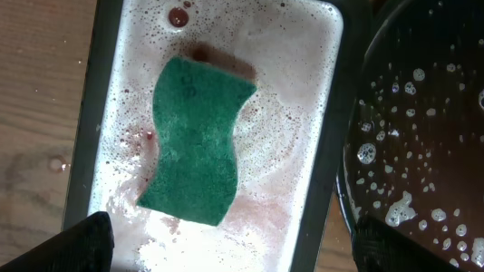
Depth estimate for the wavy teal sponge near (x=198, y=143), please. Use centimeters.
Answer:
21.6
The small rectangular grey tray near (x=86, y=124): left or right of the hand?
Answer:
left
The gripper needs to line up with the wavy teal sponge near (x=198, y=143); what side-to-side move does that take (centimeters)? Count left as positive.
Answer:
2.4
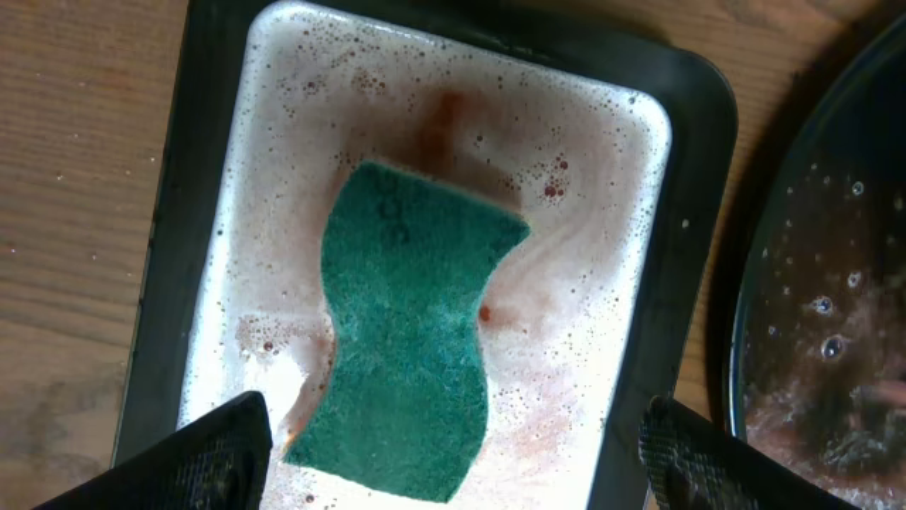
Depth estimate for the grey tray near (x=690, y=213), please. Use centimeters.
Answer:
19.9
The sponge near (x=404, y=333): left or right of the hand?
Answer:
left
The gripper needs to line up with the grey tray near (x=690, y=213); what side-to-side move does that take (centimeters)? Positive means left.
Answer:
-10.2
